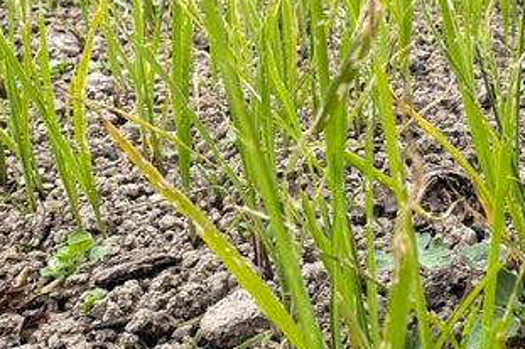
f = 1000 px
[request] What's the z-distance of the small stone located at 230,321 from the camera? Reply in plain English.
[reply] Estimated at 12.8 inches.
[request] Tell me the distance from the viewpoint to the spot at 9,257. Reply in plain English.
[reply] The depth is 14.9 inches.
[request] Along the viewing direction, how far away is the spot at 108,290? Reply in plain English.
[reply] Estimated at 14.1 inches.
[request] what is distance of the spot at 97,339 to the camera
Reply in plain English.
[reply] It's roughly 13.1 inches from the lens.
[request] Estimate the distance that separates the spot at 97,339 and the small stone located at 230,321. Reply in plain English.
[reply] 1.9 inches or so.
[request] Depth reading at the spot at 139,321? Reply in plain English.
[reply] Maybe 13.2 inches.
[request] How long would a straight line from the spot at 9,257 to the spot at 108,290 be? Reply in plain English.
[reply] About 1.9 inches.
